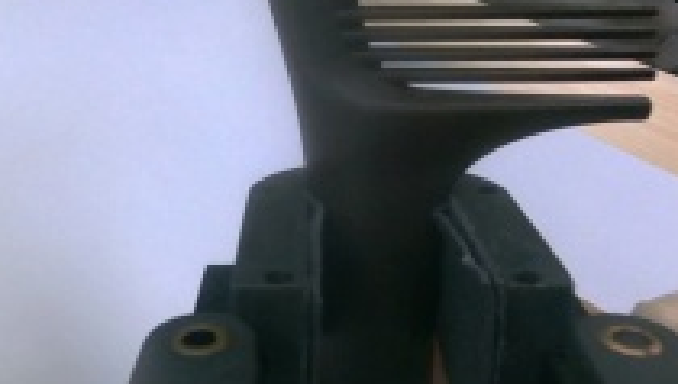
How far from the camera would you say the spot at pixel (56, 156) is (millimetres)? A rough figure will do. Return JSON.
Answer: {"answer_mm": 283}
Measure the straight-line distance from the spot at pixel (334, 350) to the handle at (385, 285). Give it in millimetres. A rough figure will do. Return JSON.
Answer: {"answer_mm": 13}
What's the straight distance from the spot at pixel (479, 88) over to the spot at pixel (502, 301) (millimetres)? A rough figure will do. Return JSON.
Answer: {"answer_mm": 23}
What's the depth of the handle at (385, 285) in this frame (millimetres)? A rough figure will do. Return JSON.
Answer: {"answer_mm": 90}
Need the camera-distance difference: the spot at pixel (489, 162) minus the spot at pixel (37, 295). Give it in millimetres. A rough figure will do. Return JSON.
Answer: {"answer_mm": 47}
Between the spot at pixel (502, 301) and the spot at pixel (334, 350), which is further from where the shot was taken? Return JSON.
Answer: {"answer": "spot at pixel (334, 350)"}
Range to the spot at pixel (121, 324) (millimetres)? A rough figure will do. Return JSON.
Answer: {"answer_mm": 215}
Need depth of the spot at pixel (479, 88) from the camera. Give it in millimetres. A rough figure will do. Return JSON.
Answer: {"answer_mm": 77}
